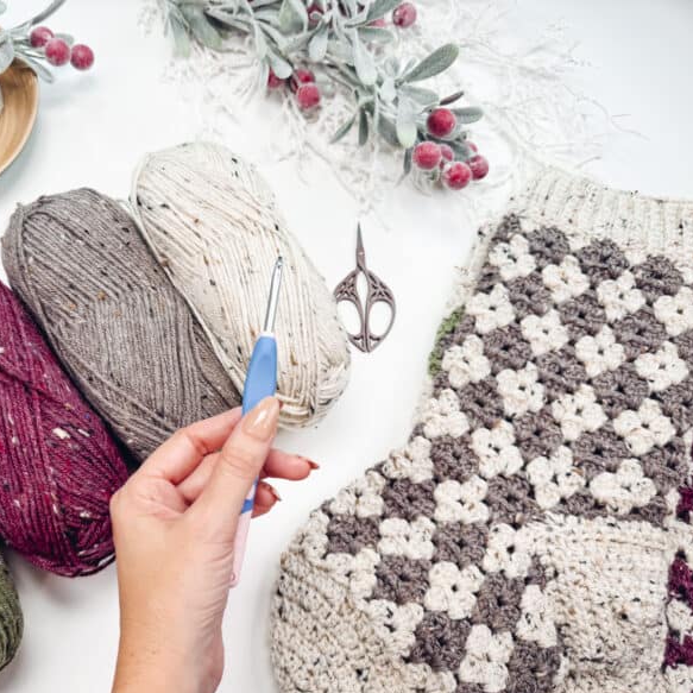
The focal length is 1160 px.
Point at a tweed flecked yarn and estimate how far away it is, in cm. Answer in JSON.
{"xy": [6, 415], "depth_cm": 66.9}
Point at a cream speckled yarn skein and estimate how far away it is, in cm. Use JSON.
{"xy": [238, 266], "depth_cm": 69.2}
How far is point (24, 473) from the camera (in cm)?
66.2
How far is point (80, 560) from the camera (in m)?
0.678
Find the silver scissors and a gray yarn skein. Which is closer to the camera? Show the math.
Silver scissors: pixel (369, 300), depth ≈ 77.5 cm
Gray yarn skein: pixel (113, 316), depth ≈ 69.7 cm
Compare the depths: 69.7 < 77.5
Closer to the camera: gray yarn skein
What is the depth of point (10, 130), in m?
0.794
